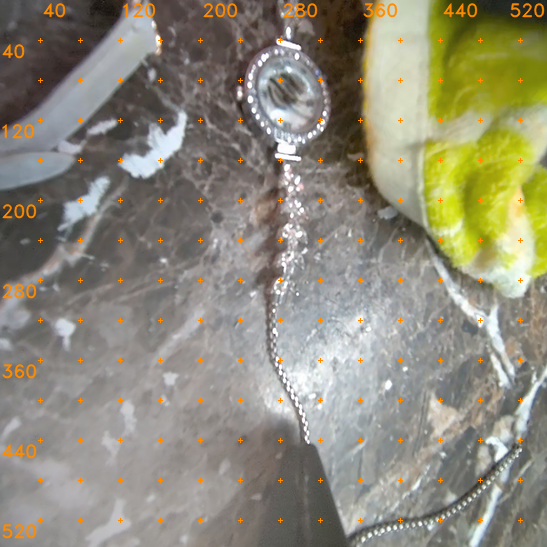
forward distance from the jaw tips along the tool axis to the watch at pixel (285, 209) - 3 centimetres
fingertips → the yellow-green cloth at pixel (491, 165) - 10 centimetres
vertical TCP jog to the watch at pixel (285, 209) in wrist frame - 6 centimetres up
